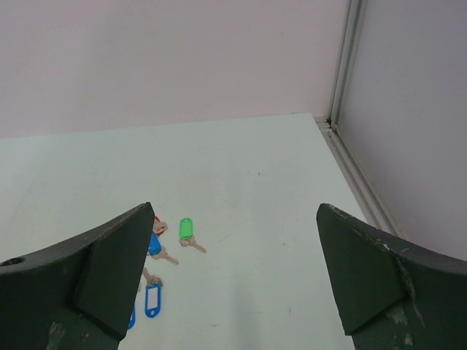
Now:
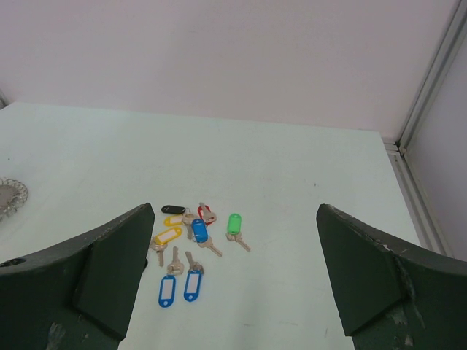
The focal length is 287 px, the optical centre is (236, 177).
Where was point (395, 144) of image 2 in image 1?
[326, 121]
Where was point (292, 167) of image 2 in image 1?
[234, 161]
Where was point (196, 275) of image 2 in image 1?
[155, 289]
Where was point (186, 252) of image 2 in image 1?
hidden
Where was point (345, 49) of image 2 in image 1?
[263, 39]
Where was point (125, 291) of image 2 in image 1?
on the gripper
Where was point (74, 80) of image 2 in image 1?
out of view
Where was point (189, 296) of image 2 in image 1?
[151, 312]
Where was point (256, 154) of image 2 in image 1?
[198, 154]
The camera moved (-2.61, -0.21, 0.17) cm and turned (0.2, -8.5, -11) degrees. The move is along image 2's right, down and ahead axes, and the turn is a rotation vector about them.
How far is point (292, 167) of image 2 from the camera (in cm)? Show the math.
In image 1: (234, 161)
Lens distortion: small
With the camera's turn undone = (234, 161) rotated by (-0.2, 8.5, 11) degrees = (280, 166)
Shift in x = 280 - 292 = -12 px
Pixels from centre = 280 - 236 = 44 px
Depth = (focal length * move right - pixels from centre * move ahead) / shift = (287 * (-2.61) - 44 * 0.17) / (-12) = (-749.07 - 7.48) / (-12) = -756.55 / (-12) = 63.0 cm
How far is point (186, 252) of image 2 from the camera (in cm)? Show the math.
In image 1: hidden, so can't triangulate
Depth ≈ 46.5 cm
